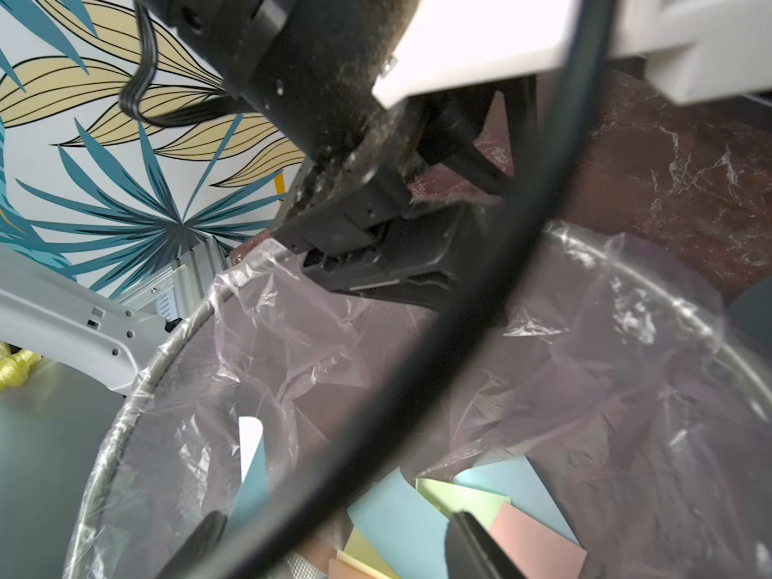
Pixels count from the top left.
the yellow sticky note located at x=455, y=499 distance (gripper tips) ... 203 millimetres
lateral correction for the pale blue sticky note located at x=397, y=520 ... right
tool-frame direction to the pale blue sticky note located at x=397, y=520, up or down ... down
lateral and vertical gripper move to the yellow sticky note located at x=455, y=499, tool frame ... right 85 millimetres / down 139 millimetres
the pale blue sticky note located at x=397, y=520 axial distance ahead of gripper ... 108 millimetres
